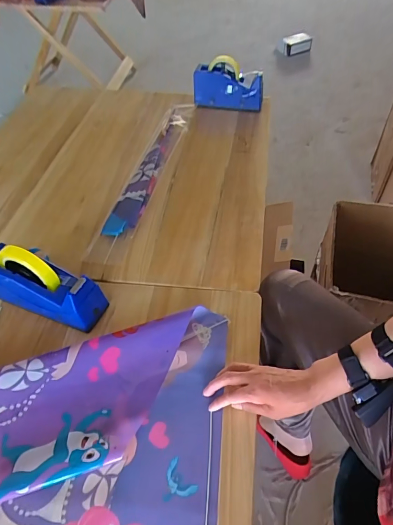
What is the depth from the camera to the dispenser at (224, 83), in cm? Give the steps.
Edge pixels: (193, 83), (263, 83)
Physical span across the line of sight ≈ 20.4 cm
Apparent span = 263 - 193 = 70 px
Focal length ≈ 350 px
Distance from the camera = focal length * physical span / apparent span = 350 * 20.4 / 70 = 102.0 cm
